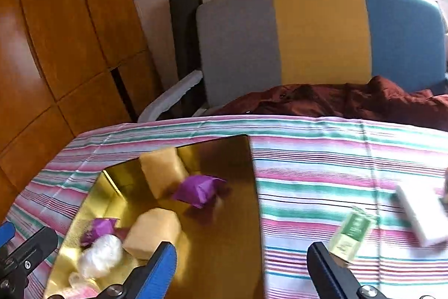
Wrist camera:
To pick up the purple packet at 197,190, how wide is it across? Tell me briefly.

Approximately 0.050 m.

What's the depth of the dark red blanket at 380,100 in this frame? Tell me briefly.

Looks like 0.566 m.

How far does the camera sit from the cracker packet at 357,224? Tell me briefly.

Around 0.210 m.

